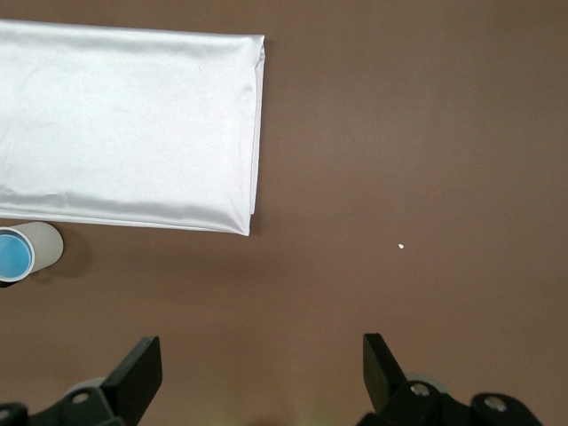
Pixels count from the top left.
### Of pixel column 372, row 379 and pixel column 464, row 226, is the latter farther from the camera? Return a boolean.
true

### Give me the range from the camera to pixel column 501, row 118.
603 mm

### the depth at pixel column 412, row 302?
653 mm

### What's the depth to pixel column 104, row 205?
634 mm

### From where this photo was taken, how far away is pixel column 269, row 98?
609 mm

